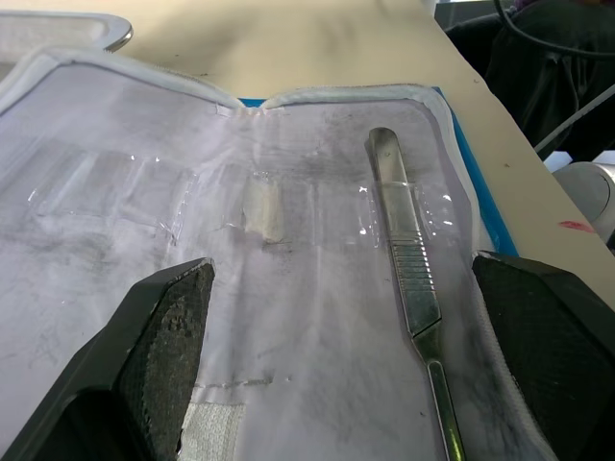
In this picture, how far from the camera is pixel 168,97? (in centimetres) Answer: Close to 15.5 centimetres.
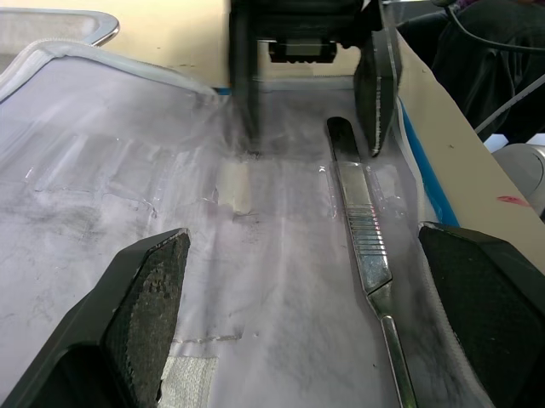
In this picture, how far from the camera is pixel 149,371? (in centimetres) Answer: Close to 6.7 centimetres.
